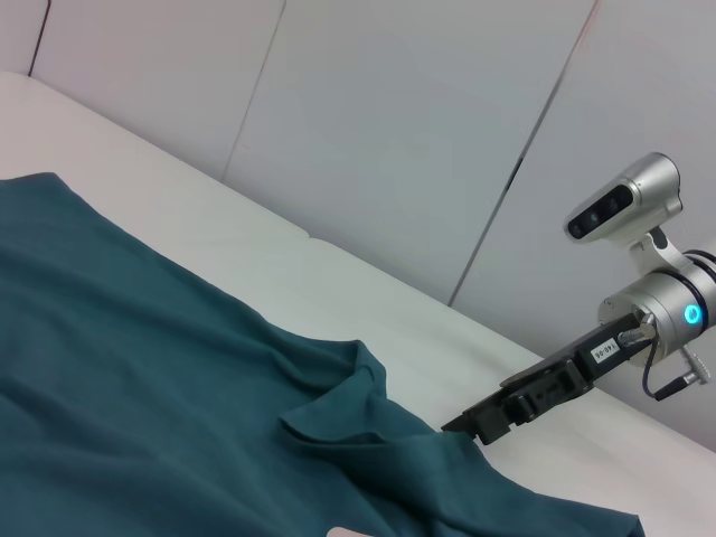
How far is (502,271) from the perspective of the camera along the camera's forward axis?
2.796ft

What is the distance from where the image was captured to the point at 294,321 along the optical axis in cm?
59.6

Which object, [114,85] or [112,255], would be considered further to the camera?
[114,85]

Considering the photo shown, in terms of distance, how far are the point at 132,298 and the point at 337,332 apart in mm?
197

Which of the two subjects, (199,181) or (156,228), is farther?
(199,181)

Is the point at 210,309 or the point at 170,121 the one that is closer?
the point at 210,309

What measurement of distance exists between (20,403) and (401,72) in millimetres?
668

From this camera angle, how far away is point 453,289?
0.88 metres

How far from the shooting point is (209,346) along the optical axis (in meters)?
0.47

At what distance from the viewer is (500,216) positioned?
0.84m

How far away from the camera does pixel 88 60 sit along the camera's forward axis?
3.517 ft

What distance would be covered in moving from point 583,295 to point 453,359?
0.777ft

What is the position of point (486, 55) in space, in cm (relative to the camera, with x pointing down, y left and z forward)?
(-26.3, -16.3, 82.7)

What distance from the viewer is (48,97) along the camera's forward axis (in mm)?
1023

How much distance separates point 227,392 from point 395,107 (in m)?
0.55

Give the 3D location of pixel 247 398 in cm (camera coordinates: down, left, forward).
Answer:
(8.0, 6.5, 43.3)

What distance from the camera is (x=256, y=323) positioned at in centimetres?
52.9
